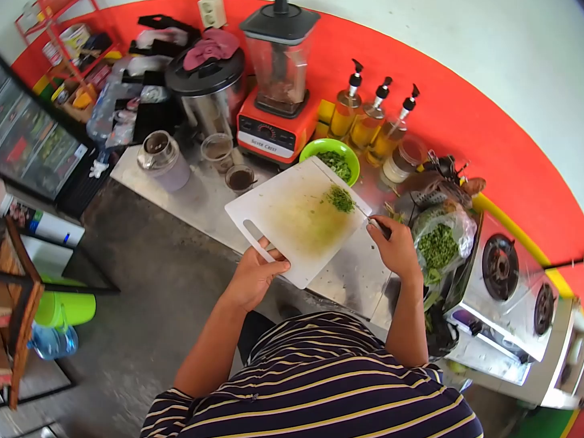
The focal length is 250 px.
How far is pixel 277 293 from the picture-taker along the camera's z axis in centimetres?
137.0

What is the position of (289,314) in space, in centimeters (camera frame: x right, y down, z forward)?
(-1.1, 57.0, 140.3)

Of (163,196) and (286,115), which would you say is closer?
(286,115)

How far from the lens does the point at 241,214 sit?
0.452 meters

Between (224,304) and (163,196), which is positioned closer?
(224,304)

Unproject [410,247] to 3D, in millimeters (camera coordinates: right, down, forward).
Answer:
(225, 52, 427)

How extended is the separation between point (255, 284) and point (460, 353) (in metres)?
0.727

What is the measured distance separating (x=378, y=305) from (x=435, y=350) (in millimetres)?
230

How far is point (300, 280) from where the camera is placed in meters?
0.426

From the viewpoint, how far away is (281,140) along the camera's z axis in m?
0.618

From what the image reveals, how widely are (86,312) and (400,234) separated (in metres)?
1.804

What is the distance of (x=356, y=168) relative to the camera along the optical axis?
685mm

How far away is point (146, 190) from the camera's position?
0.693 m

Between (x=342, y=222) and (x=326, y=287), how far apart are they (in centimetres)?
20.5

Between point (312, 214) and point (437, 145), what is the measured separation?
0.440 meters

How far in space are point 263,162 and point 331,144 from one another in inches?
8.30

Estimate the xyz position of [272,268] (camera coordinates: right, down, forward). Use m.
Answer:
(-0.032, 0.084, 0.409)

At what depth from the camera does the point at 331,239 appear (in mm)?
498

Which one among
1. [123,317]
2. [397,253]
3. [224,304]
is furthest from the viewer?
[123,317]

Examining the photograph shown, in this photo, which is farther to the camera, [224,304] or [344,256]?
[344,256]

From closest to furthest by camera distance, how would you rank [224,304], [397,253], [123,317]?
[224,304], [397,253], [123,317]

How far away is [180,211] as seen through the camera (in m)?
0.683

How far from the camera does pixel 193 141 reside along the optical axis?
67.6cm
